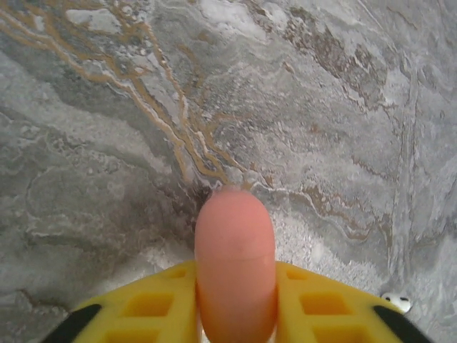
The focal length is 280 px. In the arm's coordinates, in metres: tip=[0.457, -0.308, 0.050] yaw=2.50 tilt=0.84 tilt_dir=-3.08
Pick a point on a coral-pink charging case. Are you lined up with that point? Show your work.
Coral-pink charging case: at (235, 250)
Where the gripper would land if lowered straight down: (186, 258)
Offset right in the image ≈ -0.012 m (measured in the arm's xy plane; from this camera angle, the point appears right of the landing spot)
Offset up in the image ≈ 0.013 m
Image right, in the arm's axes = (cos(yaw), sin(yaw)) = (cos(2.50), sin(2.50)) = (-0.801, 0.598)
Image up, in the arm's axes = (-sin(yaw), cos(yaw)) = (-0.598, -0.801)
Move = offset right × image right + offset up × image up = -0.012 × (-0.801, 0.598) + 0.013 × (-0.598, -0.801) = (0.002, -0.018) m
New position = tip + move = (0.457, -0.308) + (0.002, -0.018) = (0.459, -0.326) m
Length of the move = √(0.002² + (-0.018)²) = 0.018 m
Lined up (within 0.02 m)? 0.018 < 0.02, so yes
